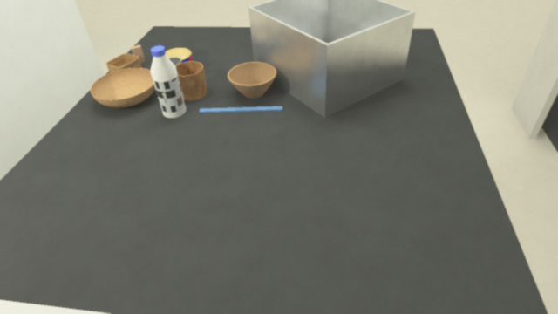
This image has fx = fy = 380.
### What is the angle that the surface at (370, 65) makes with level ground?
90°.

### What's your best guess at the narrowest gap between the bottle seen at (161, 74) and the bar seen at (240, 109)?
3.7 cm.

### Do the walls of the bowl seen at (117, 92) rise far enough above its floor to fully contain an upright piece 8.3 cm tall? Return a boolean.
False

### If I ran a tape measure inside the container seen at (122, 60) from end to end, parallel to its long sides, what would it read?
7.4 cm.

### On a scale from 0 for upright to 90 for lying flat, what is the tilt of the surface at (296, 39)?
0°.

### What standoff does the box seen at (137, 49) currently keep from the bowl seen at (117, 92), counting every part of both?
12.1 cm.

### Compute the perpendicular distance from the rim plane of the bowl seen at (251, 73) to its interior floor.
5.4 cm.

